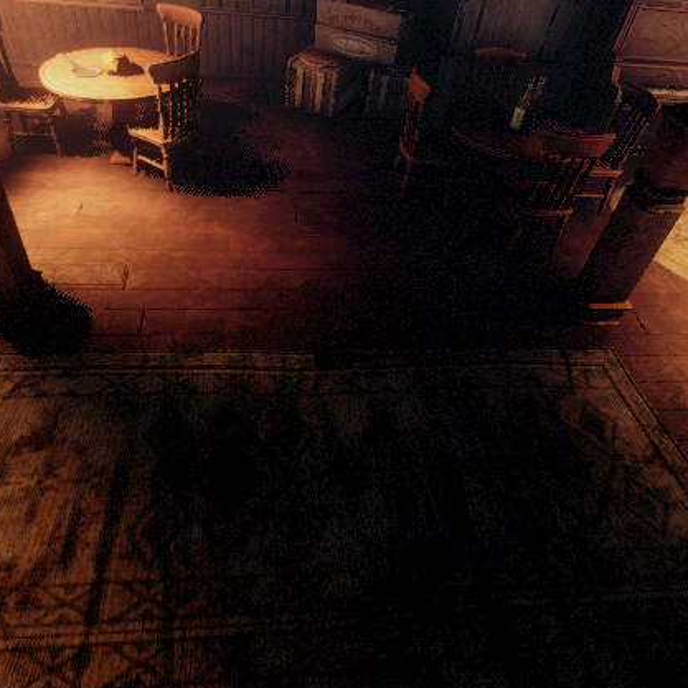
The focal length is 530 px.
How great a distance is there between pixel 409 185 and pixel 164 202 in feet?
8.42

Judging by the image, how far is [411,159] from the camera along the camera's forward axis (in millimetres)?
4951

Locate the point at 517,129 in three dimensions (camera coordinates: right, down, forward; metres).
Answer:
(1.63, -2.05, 4.93)

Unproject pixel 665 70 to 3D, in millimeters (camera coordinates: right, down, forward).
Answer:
(3689, -3175, 6020)

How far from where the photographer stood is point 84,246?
14.0 ft

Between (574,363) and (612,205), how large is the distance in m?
2.74

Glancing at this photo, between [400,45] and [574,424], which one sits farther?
[400,45]

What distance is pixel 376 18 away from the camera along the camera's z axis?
19.6 ft

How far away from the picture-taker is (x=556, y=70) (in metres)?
6.52

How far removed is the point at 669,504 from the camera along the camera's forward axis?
10.7ft

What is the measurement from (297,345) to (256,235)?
1.40m

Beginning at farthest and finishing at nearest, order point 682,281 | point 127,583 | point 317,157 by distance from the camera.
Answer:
point 317,157
point 682,281
point 127,583

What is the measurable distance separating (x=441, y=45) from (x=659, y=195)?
4.07 metres

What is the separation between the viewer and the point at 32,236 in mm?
4273

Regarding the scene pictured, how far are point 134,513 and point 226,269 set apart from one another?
2128 millimetres

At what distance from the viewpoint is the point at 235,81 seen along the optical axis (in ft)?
23.4

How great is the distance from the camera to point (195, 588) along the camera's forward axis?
2588mm

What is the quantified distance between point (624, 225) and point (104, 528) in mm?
3858

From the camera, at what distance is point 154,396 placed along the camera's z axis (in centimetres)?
330

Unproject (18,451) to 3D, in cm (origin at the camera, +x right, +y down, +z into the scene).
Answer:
(-183, 59, 293)

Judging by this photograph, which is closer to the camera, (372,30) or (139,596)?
(139,596)

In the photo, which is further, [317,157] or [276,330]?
[317,157]

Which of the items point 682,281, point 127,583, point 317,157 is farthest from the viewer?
point 317,157
